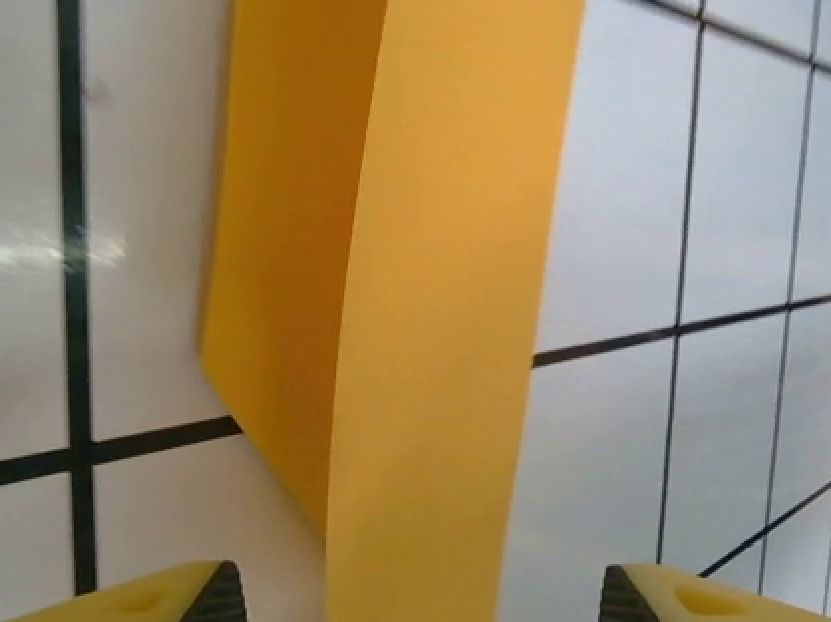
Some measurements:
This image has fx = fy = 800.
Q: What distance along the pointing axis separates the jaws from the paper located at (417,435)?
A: For the fingertips to be even with the paper located at (417,435), the arm must advance 7 centimetres.
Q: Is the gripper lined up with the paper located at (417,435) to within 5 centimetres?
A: yes
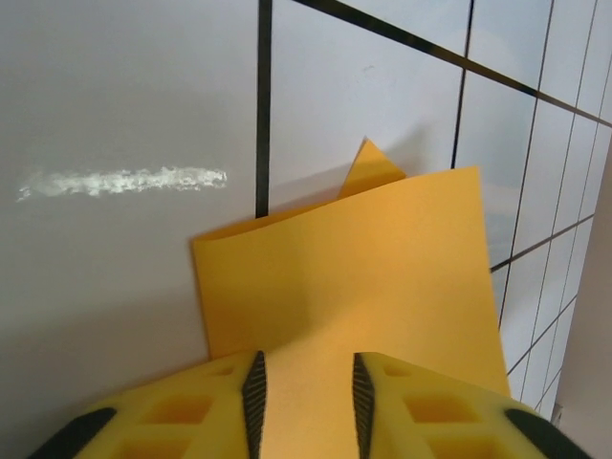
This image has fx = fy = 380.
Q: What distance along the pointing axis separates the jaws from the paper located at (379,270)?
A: For the fingertips to be even with the paper, the arm must advance 3 centimetres.
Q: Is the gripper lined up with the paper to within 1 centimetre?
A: no
